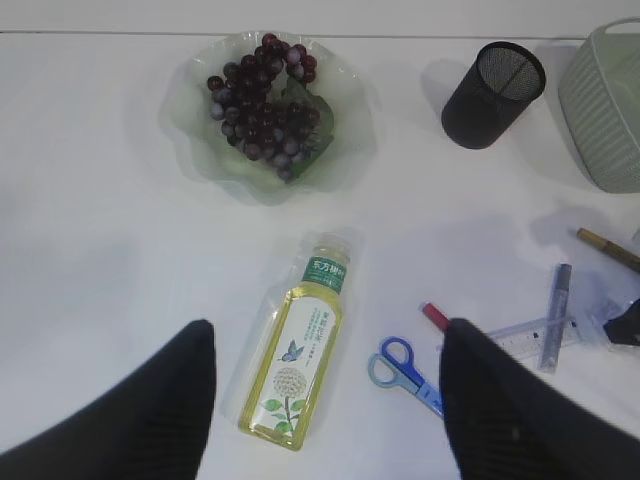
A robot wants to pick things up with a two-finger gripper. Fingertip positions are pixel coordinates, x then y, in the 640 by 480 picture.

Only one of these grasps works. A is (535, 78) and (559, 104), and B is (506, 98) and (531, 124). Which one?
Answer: B

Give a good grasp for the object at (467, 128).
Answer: [[466, 64], [521, 118]]

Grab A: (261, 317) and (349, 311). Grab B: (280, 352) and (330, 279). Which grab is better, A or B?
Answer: A

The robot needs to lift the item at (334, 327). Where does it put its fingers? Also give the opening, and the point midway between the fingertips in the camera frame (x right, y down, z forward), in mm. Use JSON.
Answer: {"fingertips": [[263, 323], [340, 352]], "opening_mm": 79, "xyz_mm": [-18, 110, 474]}

